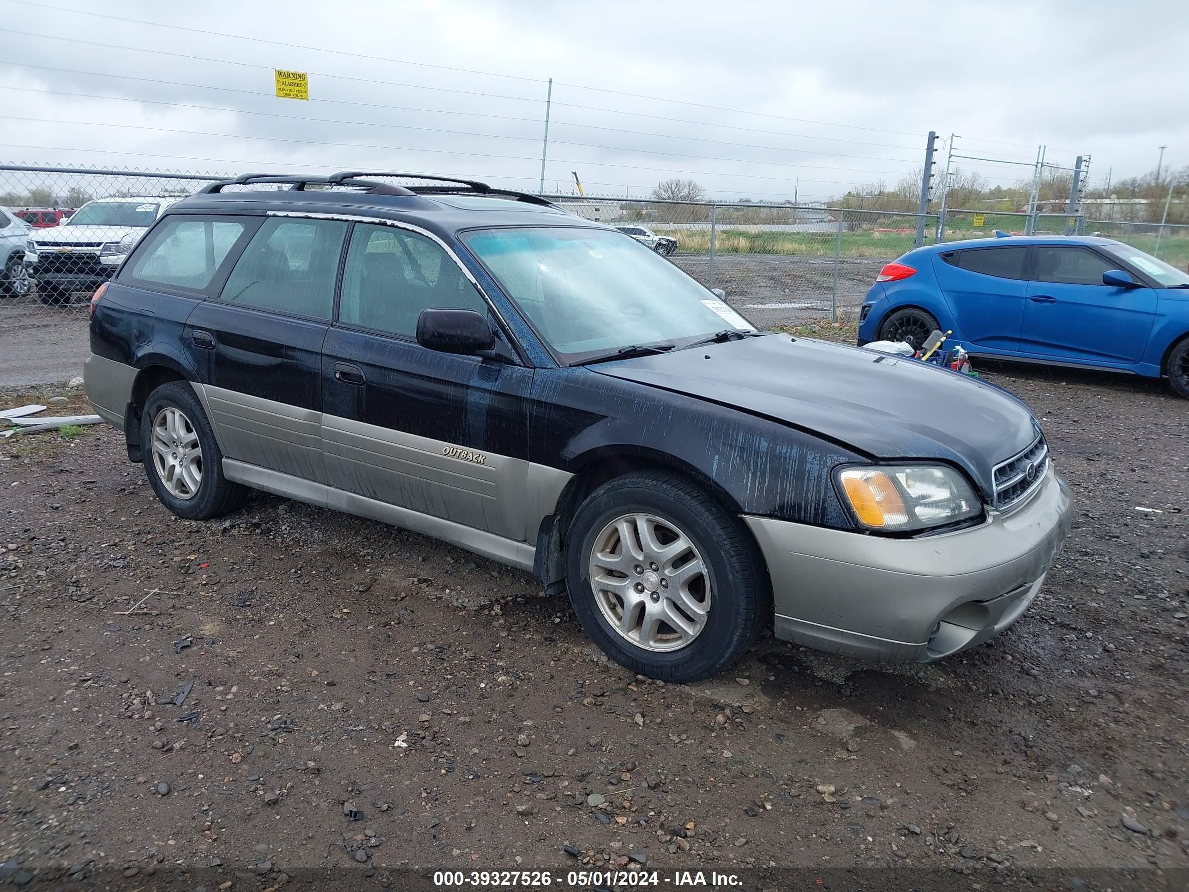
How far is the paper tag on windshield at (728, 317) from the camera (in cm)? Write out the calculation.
Endpoints: (700, 301), (755, 329)
True span ≈ 30.8 cm
Span in the image = √((755 - 700)² + (329 - 301)²) = 62 px
Focal length ≈ 900 px
Distance = focal length · true span / span in the image = 900 · 30.8 / 62 = 447.1 cm
